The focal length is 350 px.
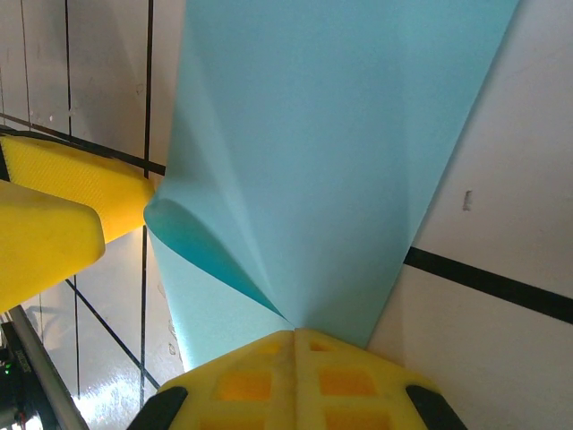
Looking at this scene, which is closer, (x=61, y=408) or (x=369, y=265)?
(x=369, y=265)

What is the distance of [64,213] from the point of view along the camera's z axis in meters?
0.089

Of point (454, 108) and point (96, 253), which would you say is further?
point (96, 253)

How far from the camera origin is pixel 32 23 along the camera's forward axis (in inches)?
9.46

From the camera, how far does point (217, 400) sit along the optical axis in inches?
2.38

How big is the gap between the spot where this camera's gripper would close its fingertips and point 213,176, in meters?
0.059

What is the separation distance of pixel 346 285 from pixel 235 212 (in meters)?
0.042

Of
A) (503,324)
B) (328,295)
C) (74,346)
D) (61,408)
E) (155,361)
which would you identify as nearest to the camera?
(503,324)

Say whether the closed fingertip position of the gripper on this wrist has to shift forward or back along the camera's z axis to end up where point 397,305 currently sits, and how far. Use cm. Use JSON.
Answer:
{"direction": "back", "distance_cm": 1.8}

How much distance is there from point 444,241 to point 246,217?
0.057 meters

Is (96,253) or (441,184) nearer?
(441,184)

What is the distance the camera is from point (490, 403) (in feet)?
0.212

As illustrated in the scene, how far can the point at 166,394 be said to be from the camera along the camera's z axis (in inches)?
2.44

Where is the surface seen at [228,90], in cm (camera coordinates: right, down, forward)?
(-1.7, -3.9, 10.6)

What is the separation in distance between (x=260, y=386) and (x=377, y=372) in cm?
2.3

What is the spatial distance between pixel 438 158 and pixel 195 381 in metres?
0.062

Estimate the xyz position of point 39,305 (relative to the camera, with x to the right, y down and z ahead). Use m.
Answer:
(-0.224, 0.078, 0.318)

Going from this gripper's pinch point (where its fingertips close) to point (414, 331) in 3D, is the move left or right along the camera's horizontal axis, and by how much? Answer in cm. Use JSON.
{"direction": "right", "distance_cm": 2.5}

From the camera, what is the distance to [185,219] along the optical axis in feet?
0.421

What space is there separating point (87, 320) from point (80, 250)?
0.163 metres

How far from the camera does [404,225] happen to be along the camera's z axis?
7.3 centimetres

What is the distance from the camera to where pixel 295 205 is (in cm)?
9.2

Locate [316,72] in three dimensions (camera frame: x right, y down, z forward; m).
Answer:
(0.007, -0.035, 0.084)

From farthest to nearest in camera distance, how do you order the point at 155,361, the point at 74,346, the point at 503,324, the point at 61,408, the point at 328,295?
the point at 61,408, the point at 74,346, the point at 155,361, the point at 328,295, the point at 503,324

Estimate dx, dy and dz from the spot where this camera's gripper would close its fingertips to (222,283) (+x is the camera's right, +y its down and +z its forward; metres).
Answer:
(-0.023, -0.013, 0.023)

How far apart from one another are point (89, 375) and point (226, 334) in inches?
6.95

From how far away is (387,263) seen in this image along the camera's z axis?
3.00 inches
